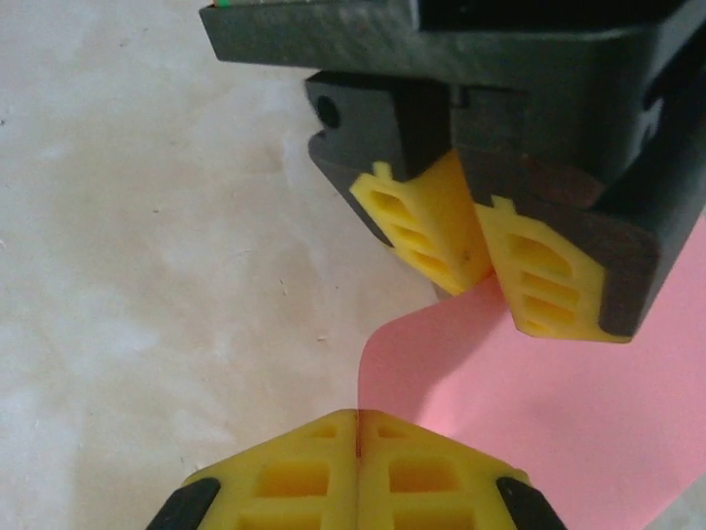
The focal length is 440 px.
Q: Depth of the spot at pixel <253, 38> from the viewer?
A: approx. 6.8cm
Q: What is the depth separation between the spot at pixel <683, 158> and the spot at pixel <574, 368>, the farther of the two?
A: approx. 8.6cm
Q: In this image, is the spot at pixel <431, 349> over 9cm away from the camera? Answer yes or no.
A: yes
